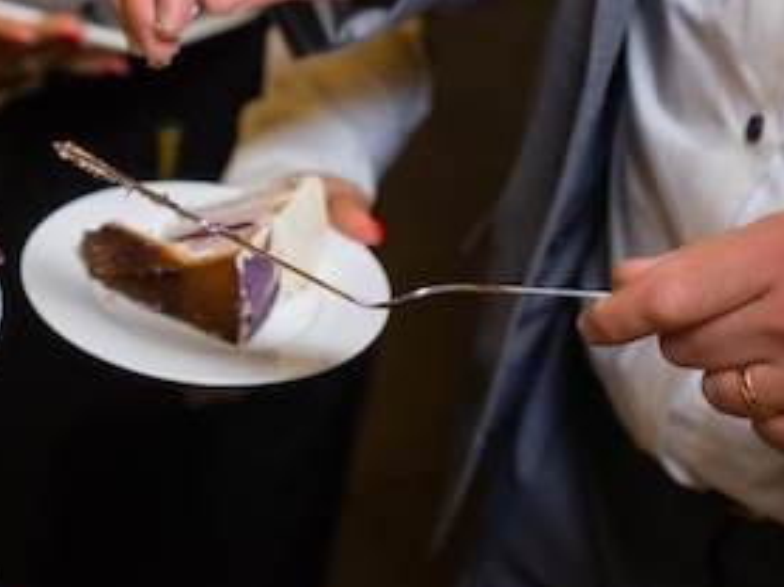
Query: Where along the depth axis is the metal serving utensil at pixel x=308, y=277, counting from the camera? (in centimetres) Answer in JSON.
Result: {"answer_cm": 122.6}
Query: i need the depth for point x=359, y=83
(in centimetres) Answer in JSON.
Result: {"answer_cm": 156.6}
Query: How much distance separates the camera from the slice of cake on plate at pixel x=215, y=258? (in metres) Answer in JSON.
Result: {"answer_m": 1.336}
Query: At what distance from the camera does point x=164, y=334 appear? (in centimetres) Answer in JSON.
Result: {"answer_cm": 131.0}
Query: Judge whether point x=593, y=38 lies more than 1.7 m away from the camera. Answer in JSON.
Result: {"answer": false}
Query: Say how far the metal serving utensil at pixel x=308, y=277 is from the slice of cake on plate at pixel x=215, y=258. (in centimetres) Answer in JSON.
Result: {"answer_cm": 11.7}
